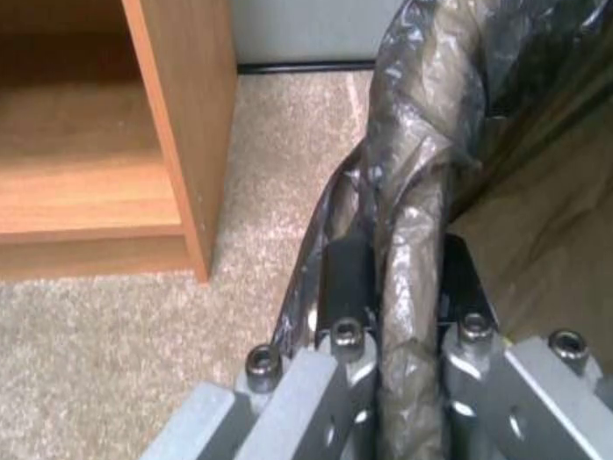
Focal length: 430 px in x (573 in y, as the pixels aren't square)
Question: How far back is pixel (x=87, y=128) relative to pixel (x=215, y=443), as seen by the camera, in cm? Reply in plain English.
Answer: It's 45.9 cm deeper.

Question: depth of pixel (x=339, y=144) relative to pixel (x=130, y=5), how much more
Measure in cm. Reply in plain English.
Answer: Pixel (x=339, y=144) is 29.3 cm farther back.

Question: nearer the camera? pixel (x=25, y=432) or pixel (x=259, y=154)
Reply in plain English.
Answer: The nearer one is pixel (x=25, y=432).

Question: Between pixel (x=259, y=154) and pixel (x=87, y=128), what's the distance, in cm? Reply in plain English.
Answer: approx 20.7 cm

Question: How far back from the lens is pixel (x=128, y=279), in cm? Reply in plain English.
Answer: Close to 51.2 cm.

